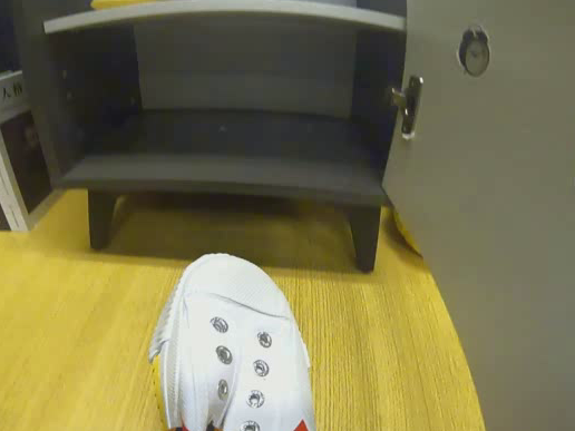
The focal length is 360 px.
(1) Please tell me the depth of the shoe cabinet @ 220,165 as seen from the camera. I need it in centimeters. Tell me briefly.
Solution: The range from the camera to the shoe cabinet @ 220,165 is 38.8 cm.
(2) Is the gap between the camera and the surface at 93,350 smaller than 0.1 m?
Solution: No.
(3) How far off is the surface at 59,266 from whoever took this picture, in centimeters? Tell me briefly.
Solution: The camera is separated from the surface at 59,266 by 37.6 cm.
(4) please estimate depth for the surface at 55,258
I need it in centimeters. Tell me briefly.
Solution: Looking through the camera, the surface at 55,258 is about 38.8 cm away.
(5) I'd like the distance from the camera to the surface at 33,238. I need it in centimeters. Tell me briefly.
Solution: Seen from the camera, the surface at 33,238 lies at a depth of 41.9 cm.
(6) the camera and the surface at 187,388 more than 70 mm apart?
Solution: Yes.
